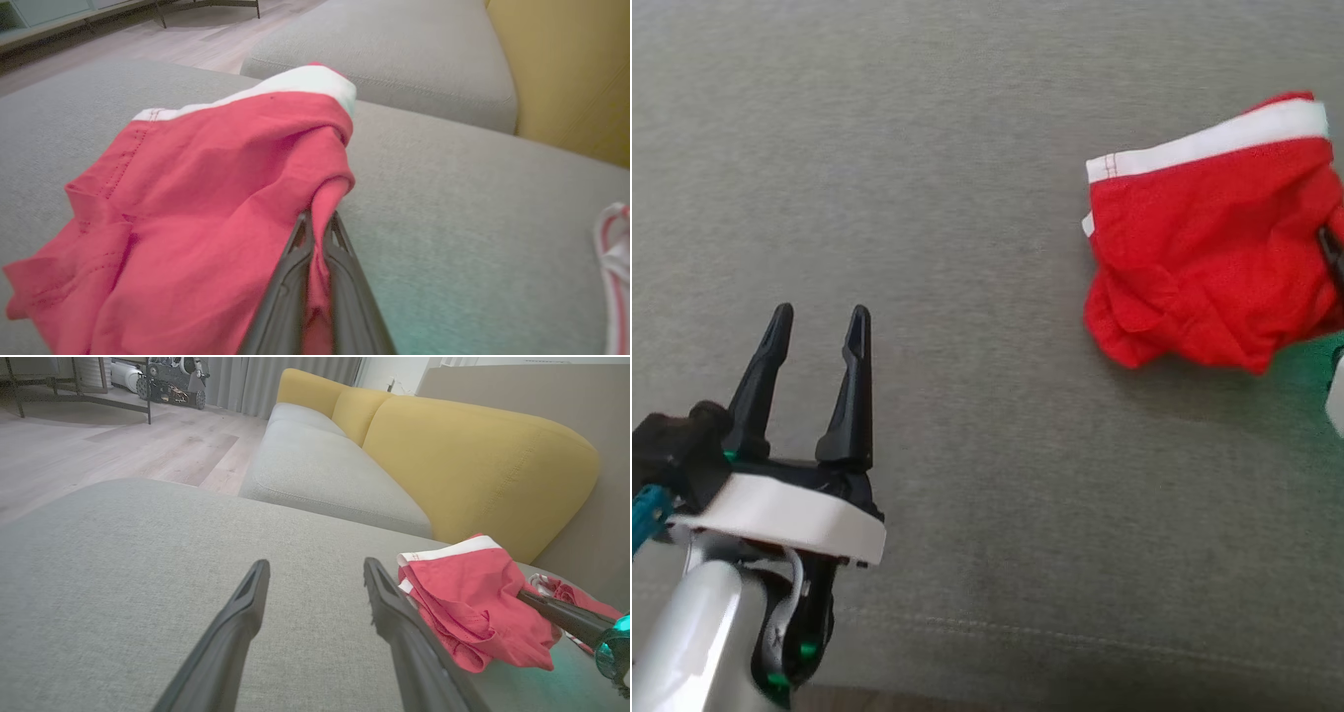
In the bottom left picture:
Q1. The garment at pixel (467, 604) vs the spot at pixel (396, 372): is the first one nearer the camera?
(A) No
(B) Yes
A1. B

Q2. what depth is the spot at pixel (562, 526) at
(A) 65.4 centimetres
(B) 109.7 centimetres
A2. A

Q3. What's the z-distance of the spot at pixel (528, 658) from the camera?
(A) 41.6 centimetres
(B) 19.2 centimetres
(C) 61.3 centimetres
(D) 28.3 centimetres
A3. B

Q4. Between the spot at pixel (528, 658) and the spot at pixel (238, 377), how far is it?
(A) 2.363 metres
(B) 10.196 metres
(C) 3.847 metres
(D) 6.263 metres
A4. C

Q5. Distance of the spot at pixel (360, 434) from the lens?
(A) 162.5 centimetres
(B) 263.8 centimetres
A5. A

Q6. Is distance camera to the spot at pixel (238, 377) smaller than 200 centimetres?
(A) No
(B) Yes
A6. A

